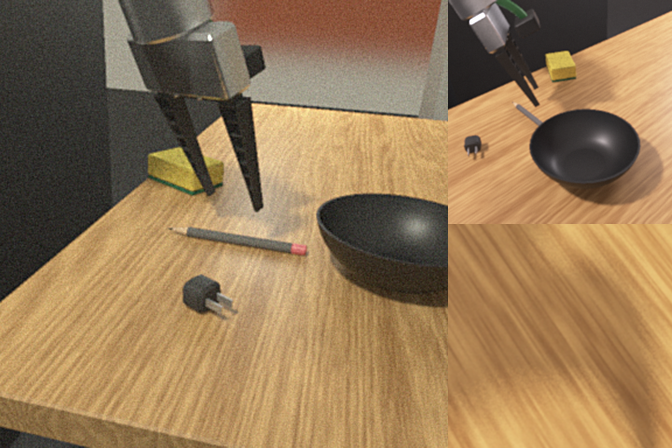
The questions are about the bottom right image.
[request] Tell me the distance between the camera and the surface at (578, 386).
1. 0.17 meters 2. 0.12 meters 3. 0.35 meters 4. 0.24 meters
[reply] 1
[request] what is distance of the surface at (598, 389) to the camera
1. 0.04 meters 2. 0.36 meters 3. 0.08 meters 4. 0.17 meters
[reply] 4
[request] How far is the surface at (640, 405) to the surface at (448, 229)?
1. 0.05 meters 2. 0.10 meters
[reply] 2
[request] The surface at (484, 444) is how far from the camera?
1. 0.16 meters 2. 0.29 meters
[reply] 1
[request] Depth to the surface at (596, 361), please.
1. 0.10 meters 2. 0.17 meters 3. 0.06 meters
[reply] 2
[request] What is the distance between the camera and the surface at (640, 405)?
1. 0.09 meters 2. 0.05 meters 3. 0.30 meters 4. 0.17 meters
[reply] 4
